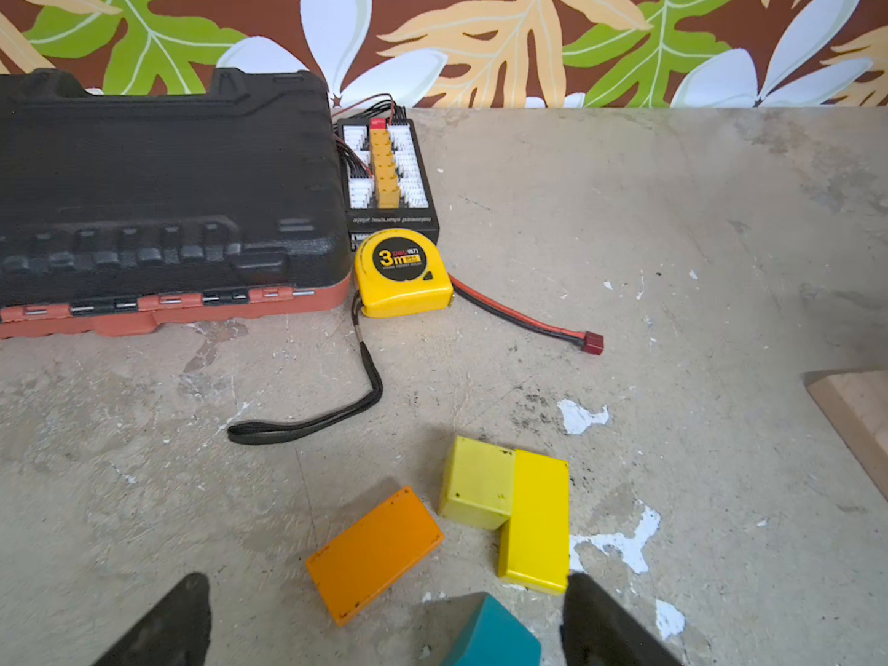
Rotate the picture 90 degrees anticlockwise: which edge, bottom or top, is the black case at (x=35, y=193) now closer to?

Bottom.

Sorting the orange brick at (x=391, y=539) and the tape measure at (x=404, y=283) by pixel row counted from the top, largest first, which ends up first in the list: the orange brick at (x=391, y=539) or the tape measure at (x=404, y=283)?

The orange brick.

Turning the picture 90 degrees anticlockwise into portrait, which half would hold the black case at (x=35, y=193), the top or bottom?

Bottom.

